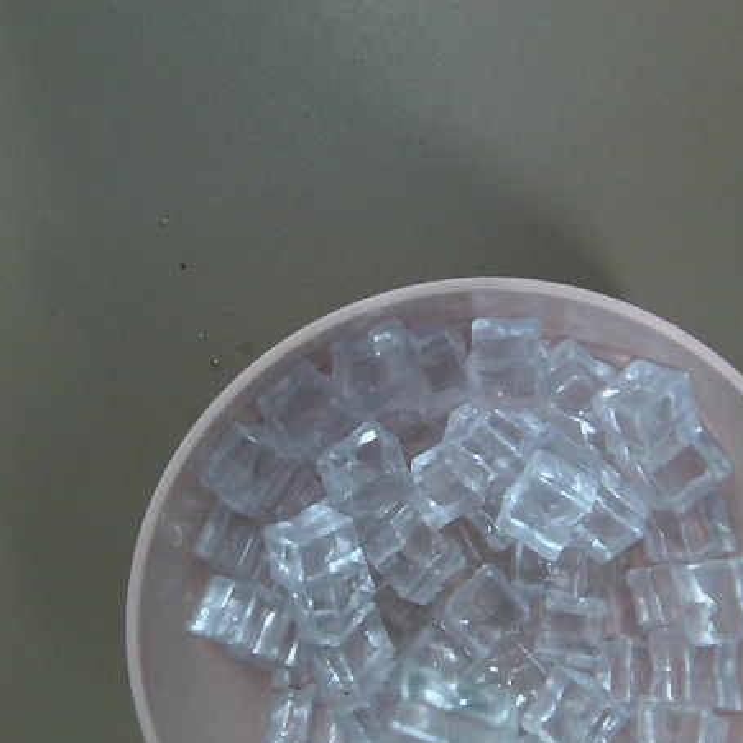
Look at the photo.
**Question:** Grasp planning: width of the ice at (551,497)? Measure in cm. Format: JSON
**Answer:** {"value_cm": 2.3}

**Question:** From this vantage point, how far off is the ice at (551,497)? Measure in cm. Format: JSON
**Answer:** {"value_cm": 23.9}

